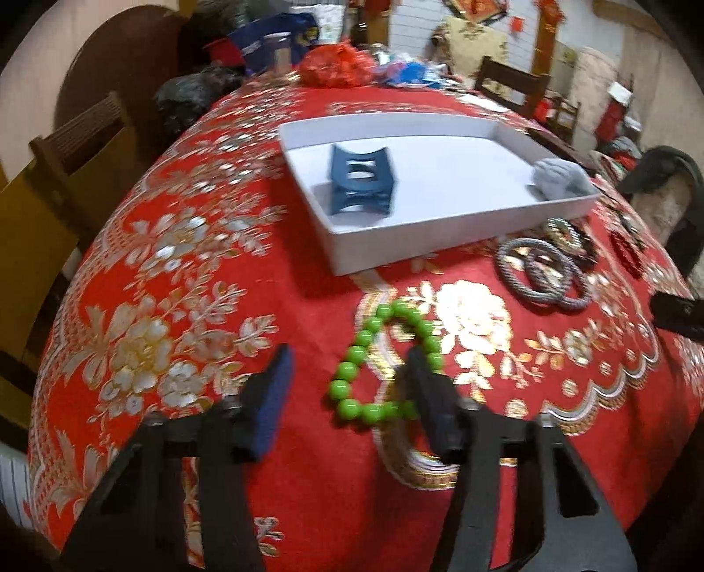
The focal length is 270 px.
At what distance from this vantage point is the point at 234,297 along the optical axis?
0.151 m

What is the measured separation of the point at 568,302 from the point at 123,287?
323 millimetres

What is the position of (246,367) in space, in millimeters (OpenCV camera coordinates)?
(-51, 39, 125)

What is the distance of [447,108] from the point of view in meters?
0.460

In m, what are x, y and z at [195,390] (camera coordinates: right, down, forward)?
(-0.077, 0.052, 0.115)

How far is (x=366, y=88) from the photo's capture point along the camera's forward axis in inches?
21.86

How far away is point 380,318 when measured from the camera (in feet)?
0.452

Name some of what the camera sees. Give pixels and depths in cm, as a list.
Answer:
- white tray (439, 229): 15.4 cm

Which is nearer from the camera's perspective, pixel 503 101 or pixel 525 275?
pixel 525 275

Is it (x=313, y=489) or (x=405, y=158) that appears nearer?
(x=313, y=489)

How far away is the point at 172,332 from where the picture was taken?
5.32 inches

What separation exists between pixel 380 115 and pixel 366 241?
23.2 cm

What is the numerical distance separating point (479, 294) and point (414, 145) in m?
0.220

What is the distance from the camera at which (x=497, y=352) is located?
0.129 m

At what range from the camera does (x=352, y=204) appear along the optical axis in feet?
0.627

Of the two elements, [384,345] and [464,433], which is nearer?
[464,433]

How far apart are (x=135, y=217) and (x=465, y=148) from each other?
39.9 centimetres

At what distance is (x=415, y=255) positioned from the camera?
6.67 inches
